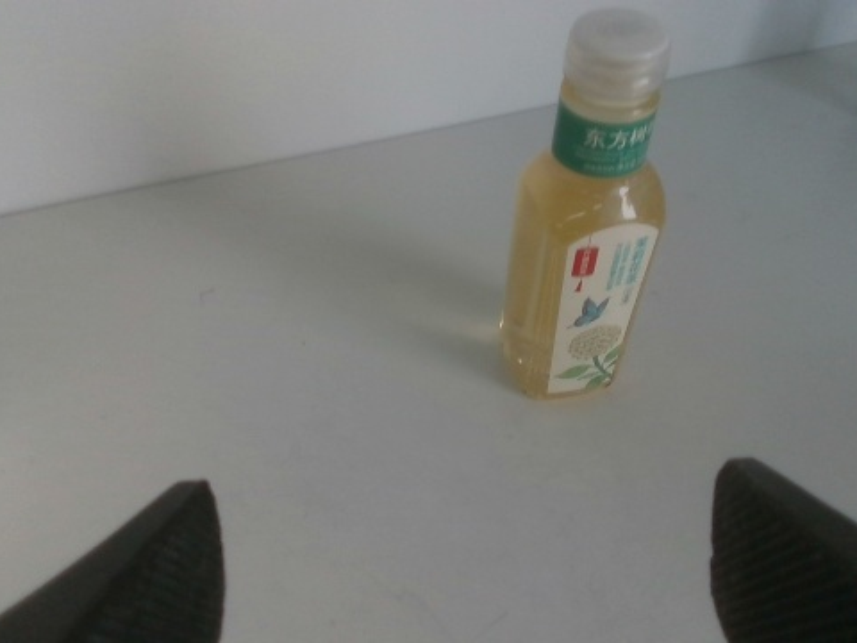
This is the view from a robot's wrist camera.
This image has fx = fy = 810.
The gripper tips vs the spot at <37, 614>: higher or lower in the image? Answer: higher
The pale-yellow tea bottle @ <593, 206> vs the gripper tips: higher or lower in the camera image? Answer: higher
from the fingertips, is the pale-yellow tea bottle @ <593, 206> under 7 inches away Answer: nope
